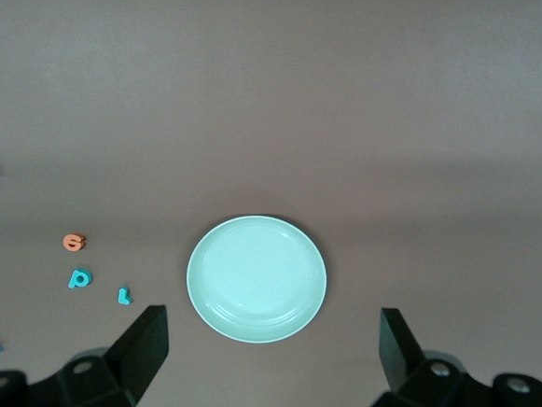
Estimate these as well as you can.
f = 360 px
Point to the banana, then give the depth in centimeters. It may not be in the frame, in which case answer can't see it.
can't see it
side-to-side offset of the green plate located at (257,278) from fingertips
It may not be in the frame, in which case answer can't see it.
Left by 5.0 centimetres.
